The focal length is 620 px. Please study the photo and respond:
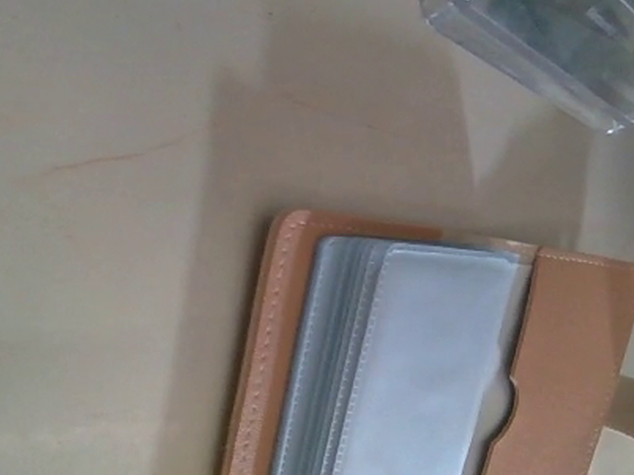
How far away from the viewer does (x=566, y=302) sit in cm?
20.4

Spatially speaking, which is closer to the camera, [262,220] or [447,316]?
[262,220]

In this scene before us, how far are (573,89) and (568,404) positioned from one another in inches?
4.08

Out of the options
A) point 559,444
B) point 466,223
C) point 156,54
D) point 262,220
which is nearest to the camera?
point 156,54

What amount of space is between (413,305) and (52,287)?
83 mm

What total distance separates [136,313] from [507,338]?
122 millimetres

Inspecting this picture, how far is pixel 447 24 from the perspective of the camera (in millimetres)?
158

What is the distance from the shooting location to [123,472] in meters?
0.122

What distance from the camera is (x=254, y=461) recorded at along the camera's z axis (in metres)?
0.137

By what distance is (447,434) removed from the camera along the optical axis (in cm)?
17.0

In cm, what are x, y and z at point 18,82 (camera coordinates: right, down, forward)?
(-4.7, -2.4, 9.5)

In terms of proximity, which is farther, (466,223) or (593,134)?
(593,134)

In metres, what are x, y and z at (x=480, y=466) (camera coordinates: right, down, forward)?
(0.053, 0.074, 0.200)

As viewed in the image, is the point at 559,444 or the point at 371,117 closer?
the point at 371,117

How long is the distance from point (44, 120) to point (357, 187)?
0.074 m

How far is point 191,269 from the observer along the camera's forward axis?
123 mm

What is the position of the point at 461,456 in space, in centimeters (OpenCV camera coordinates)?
(4.2, 6.3, 17.7)

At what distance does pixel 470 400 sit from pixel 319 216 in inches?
2.97

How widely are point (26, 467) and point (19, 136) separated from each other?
60mm

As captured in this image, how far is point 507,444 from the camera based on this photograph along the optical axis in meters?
0.200

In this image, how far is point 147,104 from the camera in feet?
0.363

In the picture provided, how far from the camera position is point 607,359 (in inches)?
8.73

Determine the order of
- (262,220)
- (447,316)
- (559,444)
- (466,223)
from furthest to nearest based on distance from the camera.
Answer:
(559,444)
(466,223)
(447,316)
(262,220)
